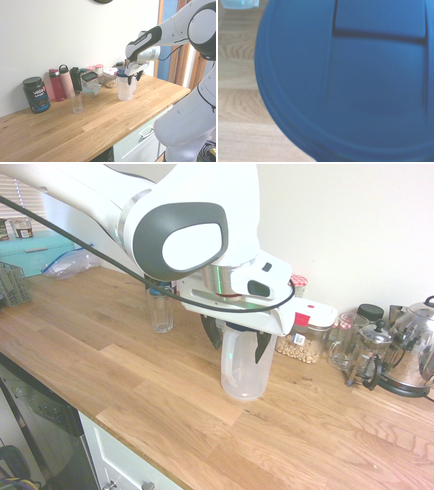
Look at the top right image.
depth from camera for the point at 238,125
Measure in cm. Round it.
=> 30
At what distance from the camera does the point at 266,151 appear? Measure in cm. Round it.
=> 29
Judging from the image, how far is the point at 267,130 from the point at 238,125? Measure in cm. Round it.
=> 4
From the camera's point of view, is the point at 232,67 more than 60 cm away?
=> No
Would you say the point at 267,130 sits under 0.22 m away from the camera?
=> No
